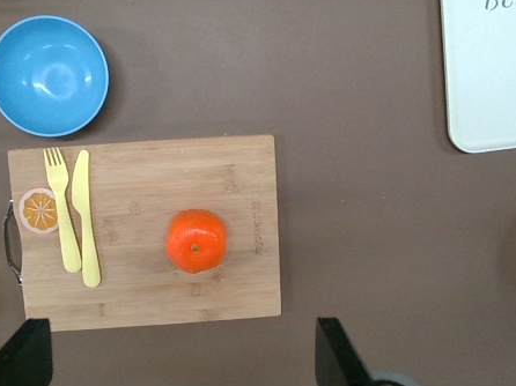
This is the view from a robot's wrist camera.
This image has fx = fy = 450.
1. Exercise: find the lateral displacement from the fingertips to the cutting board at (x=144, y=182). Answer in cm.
Left 7.6 centimeters
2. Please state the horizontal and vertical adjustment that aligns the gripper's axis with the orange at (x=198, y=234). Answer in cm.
Left 0.7 centimeters / down 5.3 centimeters
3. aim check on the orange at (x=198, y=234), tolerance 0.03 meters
No
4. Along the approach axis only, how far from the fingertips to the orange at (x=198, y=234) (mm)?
Around 341 millimeters
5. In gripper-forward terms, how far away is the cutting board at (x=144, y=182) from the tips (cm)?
Around 39.5 centimeters
